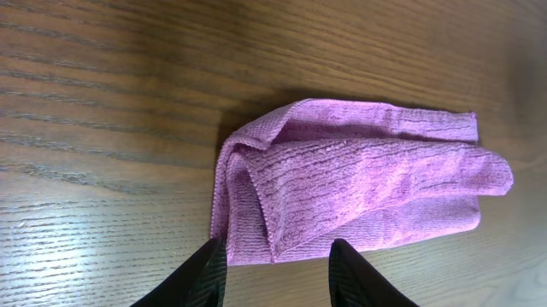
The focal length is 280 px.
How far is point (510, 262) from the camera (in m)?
0.431
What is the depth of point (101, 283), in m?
0.165
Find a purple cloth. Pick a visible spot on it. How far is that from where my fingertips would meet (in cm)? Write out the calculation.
Where the fingertips would meet: at (273, 252), depth ≈ 9.5 cm
Purple cloth: at (367, 173), depth ≈ 21.5 cm
Forward = object depth − fingertip depth = 21.5 − 9.5 = 12.0 cm
Right of the fingertips ≈ 7.2 cm
Down from the fingertips ≈ -1.9 cm
Straight-line distance = √(forward² + right² + down²) = √(12.0² + 7.2² + (-1.9)²) = 14.1 cm
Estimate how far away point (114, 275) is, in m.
0.168
